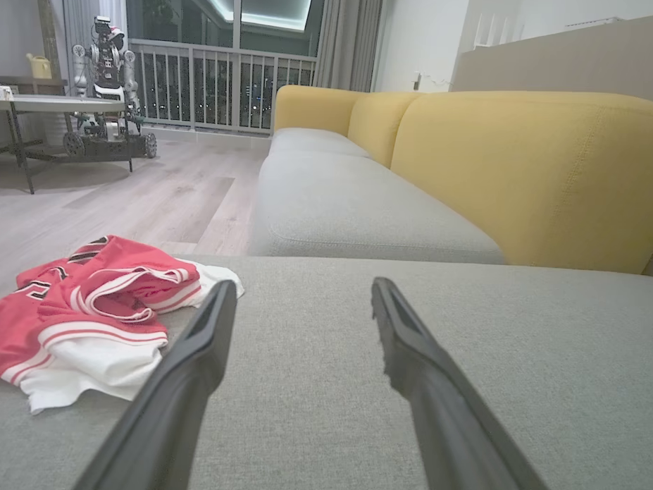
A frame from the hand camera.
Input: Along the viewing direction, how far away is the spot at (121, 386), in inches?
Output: 9.5 inches
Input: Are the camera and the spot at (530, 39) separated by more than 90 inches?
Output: no
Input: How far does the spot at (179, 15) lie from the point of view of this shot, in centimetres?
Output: 360.5 centimetres
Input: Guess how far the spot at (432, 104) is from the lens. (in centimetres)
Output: 142.5 centimetres
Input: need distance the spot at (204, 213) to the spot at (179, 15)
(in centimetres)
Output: 309.3 centimetres
